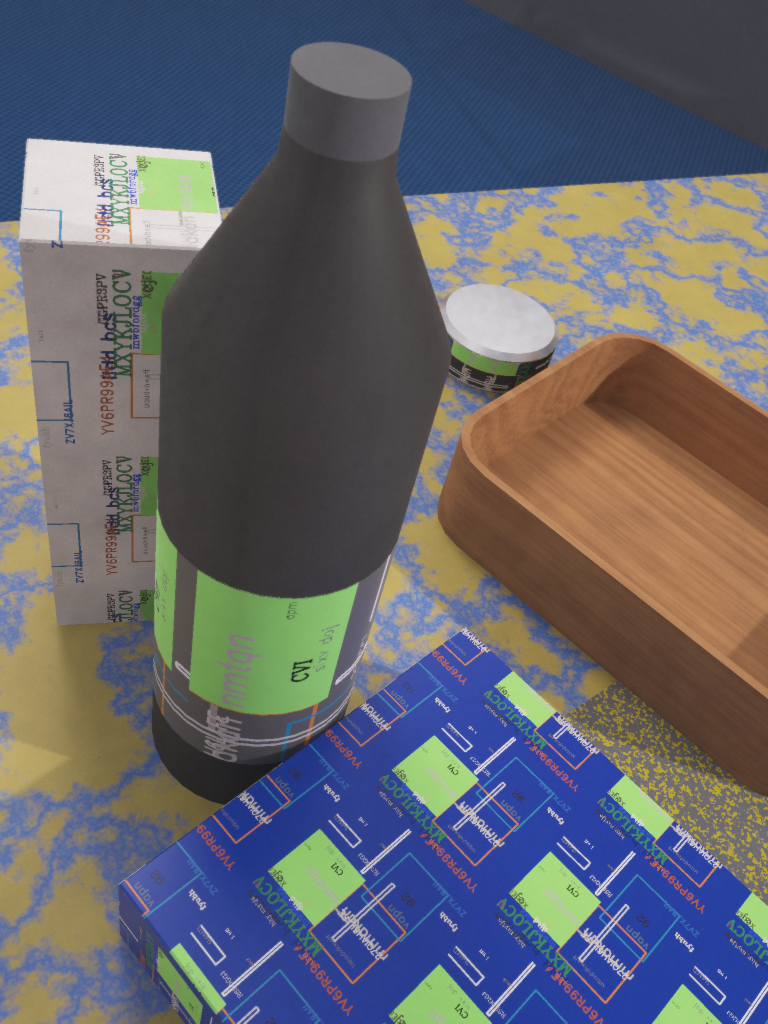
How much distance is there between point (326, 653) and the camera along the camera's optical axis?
0.355 m

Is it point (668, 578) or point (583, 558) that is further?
point (668, 578)

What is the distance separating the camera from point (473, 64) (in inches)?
107.14

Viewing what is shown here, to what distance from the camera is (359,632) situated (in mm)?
364

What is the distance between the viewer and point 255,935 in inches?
13.57

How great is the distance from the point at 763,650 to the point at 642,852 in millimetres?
196

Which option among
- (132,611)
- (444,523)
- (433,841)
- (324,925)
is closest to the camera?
(324,925)

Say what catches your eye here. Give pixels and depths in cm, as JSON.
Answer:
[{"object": "box", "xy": [104, 353], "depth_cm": 36.0}, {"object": "can", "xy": [497, 336], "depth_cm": 64.9}]

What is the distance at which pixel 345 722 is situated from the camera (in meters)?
0.409

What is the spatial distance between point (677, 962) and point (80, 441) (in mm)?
307

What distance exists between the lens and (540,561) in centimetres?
51.7

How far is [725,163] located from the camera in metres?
2.591

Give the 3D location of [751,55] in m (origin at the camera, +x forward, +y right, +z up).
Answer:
(2.608, 0.989, 1.229)

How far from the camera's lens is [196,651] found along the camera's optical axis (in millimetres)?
355

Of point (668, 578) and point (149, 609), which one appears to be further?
point (668, 578)

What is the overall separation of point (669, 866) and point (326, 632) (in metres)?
0.176

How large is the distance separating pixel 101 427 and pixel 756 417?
0.410 meters

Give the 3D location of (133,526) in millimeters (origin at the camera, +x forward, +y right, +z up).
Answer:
(433, -112, -6)
